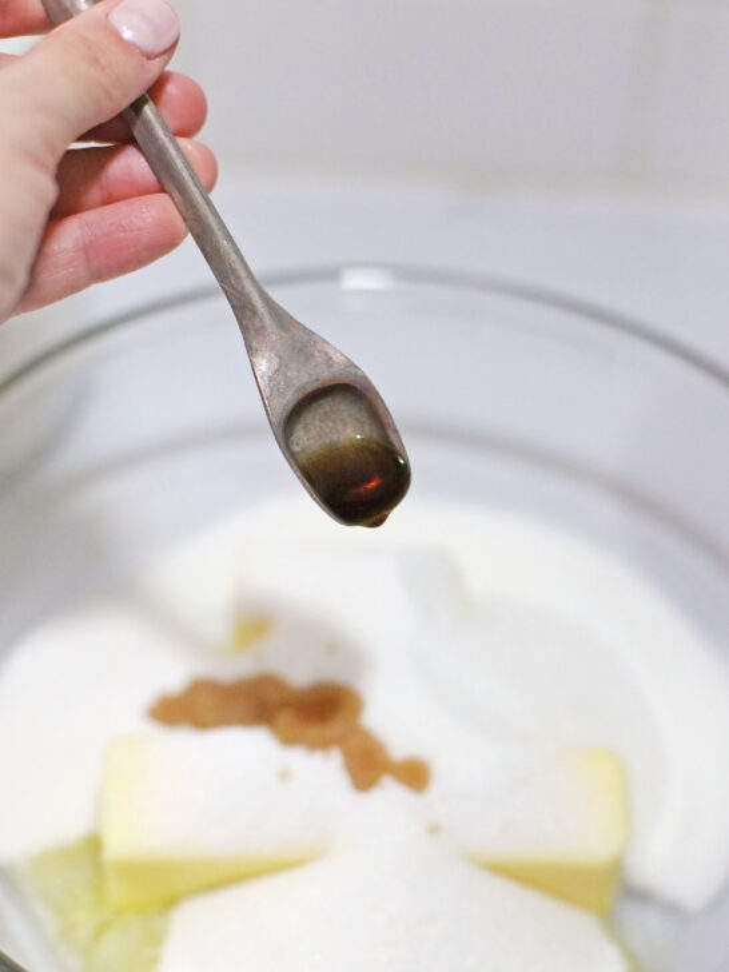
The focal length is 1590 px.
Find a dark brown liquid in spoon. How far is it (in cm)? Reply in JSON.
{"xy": [347, 455], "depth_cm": 32.8}
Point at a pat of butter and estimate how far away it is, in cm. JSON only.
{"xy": [318, 808], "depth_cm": 35.1}
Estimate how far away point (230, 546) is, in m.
0.417
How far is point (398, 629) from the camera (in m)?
0.382
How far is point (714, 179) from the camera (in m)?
0.465
